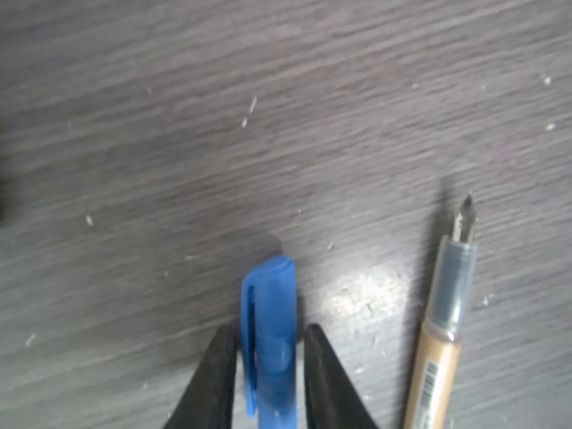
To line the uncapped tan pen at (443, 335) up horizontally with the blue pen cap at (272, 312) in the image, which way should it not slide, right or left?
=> Right
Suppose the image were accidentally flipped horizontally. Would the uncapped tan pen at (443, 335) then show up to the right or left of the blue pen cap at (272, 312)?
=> Left
